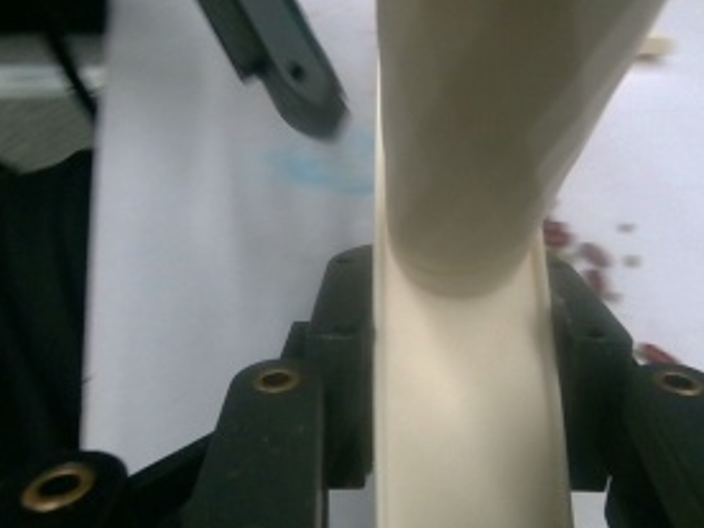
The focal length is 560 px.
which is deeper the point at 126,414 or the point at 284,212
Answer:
The point at 284,212 is farther.
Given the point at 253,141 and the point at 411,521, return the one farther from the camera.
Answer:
The point at 253,141 sits farther back.
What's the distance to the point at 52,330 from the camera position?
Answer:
It's about 25.7 centimeters away.
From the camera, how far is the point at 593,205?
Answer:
Roughly 26.0 centimeters from the viewpoint.
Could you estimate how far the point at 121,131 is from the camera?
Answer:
I'd say 25.9 centimeters.
